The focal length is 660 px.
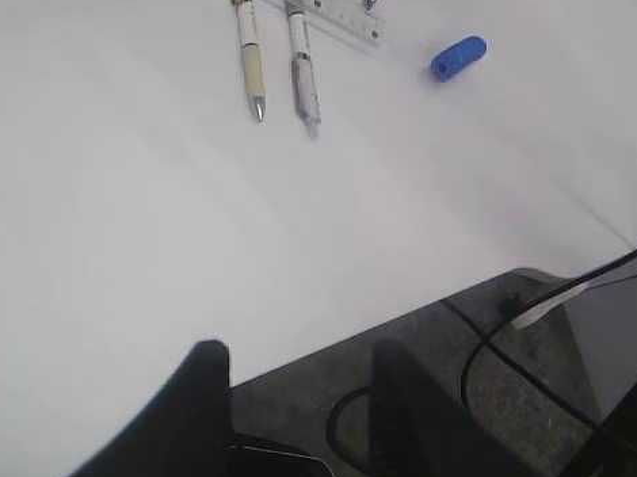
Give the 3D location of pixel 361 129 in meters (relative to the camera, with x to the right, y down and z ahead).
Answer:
(0.031, -0.078, 0.477)

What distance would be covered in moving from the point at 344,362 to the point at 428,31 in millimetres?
788

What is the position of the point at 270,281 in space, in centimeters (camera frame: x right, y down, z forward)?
(-2.9, 2.6, 40.7)

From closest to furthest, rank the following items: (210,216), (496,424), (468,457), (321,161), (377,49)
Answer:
(468,457) → (210,216) → (321,161) → (377,49) → (496,424)

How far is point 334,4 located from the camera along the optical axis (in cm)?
49.9

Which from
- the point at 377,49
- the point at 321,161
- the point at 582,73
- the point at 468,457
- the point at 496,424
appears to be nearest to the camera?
the point at 468,457

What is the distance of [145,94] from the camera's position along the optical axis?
40.1 centimetres

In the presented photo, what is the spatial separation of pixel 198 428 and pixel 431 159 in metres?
0.434

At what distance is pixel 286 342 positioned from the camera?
400mm

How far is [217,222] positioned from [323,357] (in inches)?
32.88

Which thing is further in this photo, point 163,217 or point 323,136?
point 323,136

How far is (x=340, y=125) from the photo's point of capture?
46.9 centimetres

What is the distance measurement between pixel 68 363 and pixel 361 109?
266mm

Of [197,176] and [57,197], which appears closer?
[57,197]

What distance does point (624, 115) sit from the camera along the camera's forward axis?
0.639 metres

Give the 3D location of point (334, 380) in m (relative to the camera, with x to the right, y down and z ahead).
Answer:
(0.027, 0.252, 1.201)

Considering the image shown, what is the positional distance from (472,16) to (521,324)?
39.33 inches

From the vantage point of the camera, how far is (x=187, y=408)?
92 millimetres

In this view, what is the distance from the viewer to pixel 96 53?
393mm

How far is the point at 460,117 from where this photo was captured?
530mm

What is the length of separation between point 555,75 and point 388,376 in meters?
0.566

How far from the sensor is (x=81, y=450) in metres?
0.330

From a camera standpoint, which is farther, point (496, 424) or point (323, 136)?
point (496, 424)
